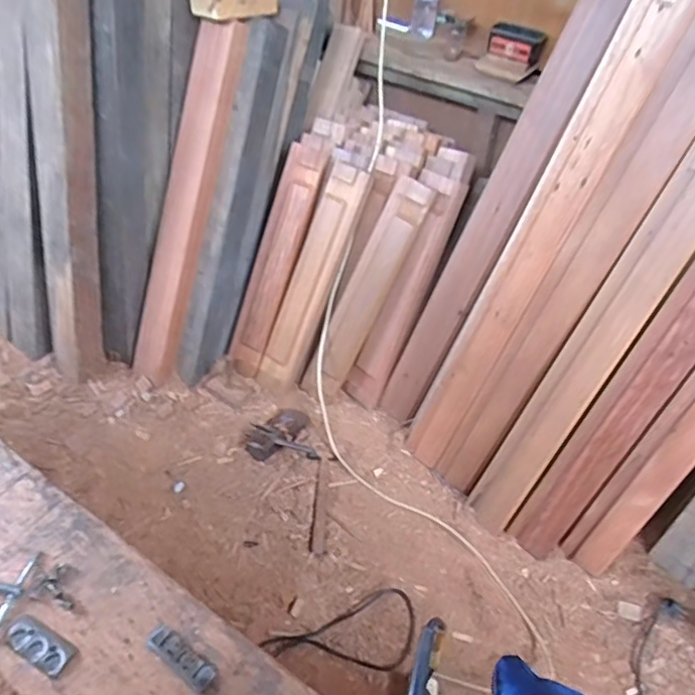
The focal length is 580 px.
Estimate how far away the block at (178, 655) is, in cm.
62.1
